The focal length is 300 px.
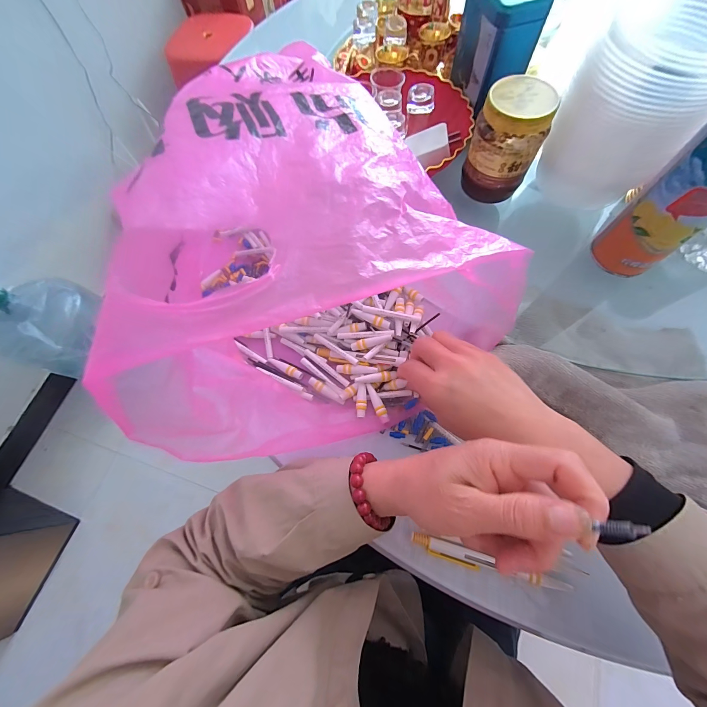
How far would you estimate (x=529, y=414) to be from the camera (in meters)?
0.220

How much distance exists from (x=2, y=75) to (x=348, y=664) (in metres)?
1.414

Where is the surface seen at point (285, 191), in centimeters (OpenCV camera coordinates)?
(-4.1, -9.8, 18.2)

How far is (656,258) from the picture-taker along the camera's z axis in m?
0.305

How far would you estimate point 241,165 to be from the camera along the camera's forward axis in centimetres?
18.5

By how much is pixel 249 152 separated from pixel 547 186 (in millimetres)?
369

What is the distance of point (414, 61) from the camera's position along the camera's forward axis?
17.18 inches

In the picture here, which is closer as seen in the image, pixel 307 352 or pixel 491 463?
pixel 491 463

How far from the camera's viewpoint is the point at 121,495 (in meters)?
1.141

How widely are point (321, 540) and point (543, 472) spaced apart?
0.167 meters

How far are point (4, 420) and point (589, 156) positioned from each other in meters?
1.611

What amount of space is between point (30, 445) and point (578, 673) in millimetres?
1796

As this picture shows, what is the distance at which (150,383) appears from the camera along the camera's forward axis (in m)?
0.173

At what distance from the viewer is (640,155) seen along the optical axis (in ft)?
0.963

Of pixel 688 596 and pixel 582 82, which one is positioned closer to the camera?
pixel 688 596

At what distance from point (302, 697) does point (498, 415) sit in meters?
0.223

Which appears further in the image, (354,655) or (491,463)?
(354,655)

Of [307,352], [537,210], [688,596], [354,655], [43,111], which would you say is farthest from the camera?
[43,111]

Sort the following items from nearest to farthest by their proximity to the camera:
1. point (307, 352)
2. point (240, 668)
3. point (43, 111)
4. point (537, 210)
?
1. point (240, 668)
2. point (307, 352)
3. point (537, 210)
4. point (43, 111)

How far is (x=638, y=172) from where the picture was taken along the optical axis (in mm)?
305

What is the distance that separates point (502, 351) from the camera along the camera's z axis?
313mm

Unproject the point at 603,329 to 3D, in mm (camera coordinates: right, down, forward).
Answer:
(272, -26, 330)

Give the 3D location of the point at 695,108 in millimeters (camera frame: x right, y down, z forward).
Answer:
(289, -208, 256)
